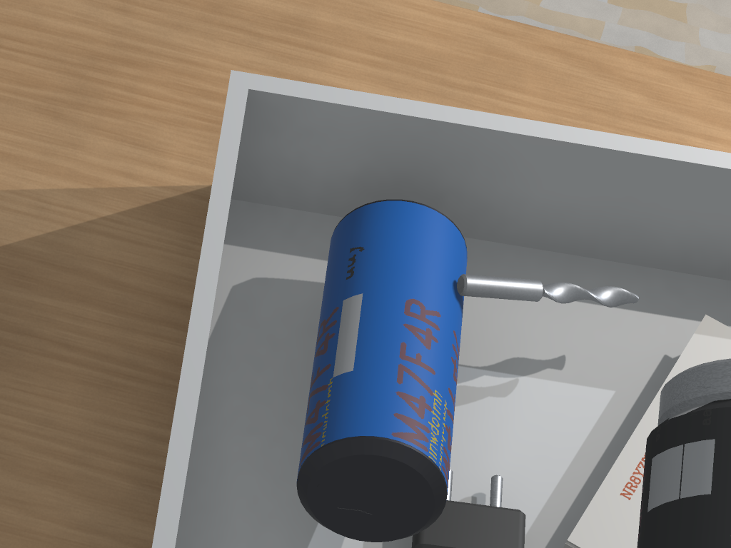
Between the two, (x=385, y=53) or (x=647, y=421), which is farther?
(x=385, y=53)

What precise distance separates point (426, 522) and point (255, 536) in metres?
0.075

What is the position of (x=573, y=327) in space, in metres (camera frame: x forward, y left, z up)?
(1.055, -0.082, -0.021)

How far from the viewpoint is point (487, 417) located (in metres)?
1.027

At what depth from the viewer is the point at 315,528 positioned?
3.247 ft

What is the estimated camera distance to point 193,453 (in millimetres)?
1000

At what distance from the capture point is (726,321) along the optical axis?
106.7 cm

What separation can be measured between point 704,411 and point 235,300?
22.9 centimetres

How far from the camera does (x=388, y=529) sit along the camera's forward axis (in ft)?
3.107

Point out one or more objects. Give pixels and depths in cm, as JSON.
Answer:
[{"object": "can", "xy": [385, 373], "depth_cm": 94.5}]

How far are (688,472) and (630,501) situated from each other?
0.114 meters

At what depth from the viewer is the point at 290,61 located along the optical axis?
1113mm

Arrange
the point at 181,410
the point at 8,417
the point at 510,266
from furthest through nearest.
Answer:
the point at 510,266
the point at 8,417
the point at 181,410

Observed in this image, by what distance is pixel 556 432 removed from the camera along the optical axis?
1.027m

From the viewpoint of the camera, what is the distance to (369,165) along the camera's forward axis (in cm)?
103.9

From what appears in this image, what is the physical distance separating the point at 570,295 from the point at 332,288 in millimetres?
92

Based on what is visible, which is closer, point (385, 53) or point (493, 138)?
point (493, 138)

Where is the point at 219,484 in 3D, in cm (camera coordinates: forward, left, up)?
(99.4, 5.4, -7.8)
